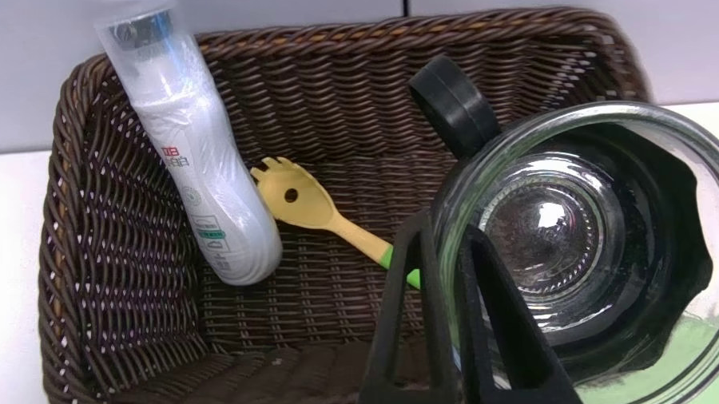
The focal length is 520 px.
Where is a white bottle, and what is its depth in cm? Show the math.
Location: (149, 42)
Endpoints: (135, 15), (262, 278)
Apparent span = √((262 - 135)² + (278 - 15)²) = 292 px
True span ≈ 14.7 cm
Depth = focal length · true span / apparent span = 520 · 14.7 / 292 = 26.2 cm
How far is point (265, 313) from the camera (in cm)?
33.0
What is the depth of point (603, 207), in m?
0.14
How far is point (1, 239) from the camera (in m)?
0.36
